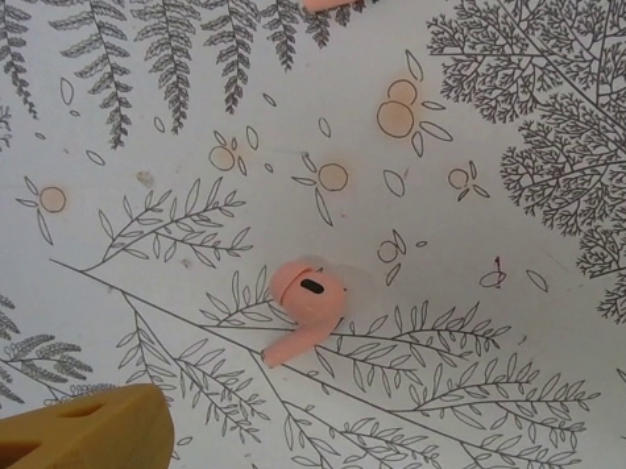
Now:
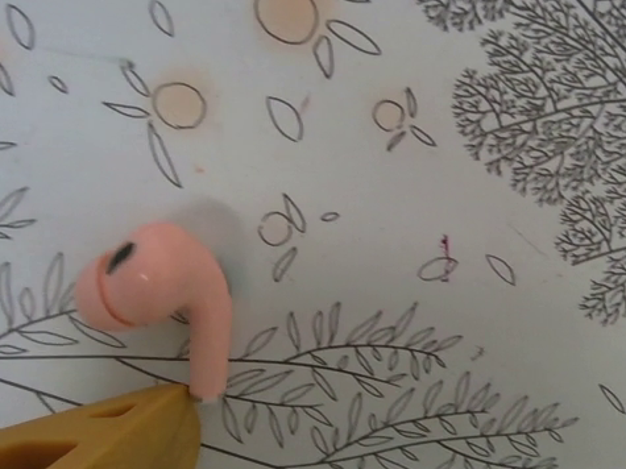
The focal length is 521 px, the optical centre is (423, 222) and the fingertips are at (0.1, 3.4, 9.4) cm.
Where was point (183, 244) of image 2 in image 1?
[333, 262]
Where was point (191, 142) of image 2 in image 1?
[339, 199]
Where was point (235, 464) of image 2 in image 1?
[360, 406]
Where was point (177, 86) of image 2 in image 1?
[332, 166]
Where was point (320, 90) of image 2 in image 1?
[415, 164]
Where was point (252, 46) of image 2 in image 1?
[375, 140]
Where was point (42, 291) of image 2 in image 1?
[255, 288]
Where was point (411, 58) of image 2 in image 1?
[472, 142]
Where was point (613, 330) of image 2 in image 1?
[625, 327]
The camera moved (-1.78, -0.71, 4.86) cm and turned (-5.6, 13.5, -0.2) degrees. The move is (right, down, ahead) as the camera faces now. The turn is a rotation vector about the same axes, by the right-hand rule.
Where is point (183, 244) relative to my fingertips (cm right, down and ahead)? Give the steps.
Same point in image 1: (333, 262)
Lens distortion: small
With the camera's turn undone = (333, 262) rotated by (5.6, -13.5, 0.2) degrees = (199, 211)
Shift in y = 211 − 244 = -33 px
Pixels from centre = 211 − 222 = -11 px
Depth = (focal length × move down − pixels from centre × move ahead) ÷ shift = (521 × (-0.71) − (-11) × 4.86) ÷ (-33) = (-369.91 − (-53.46)) ÷ (-33) = -316.45 ÷ (-33) = 9.6 cm
Right of the camera = (x − centre x) × depth ÷ focal length = (183 − 423) × 9.6 ÷ 521 = -4.4 cm
Down from the camera = (y − centre y) × depth ÷ focal length = (244 − 222) × 9.6 ÷ 521 = 0.4 cm
Offset = (right, down, depth) − fingertips = (-4.4, 0.4, 9.6) − (0.1, 3.4, 9.4) = (-4.5, -3.0, 0.2) cm
Between the fingers? no
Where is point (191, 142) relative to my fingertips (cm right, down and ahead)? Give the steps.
Same point in image 1: (339, 199)
Lens distortion: small, but the shift is too small to rely on once the turn is undone
Depth by eye ≈ 8.9 cm
Right of the camera = (x − centre x) × depth ÷ focal length = (191 − 423) × 8.9 ÷ 521 = -4.0 cm
Down from the camera = (y − centre y) × depth ÷ focal length = (142 − 222) × 8.9 ÷ 521 = -1.4 cm
Offset = (right, down, depth) − fingertips = (-4.0, -1.4, 8.9) − (0.1, 3.4, 9.4) = (-4.1, -4.8, -0.5) cm
Between the fingers? no
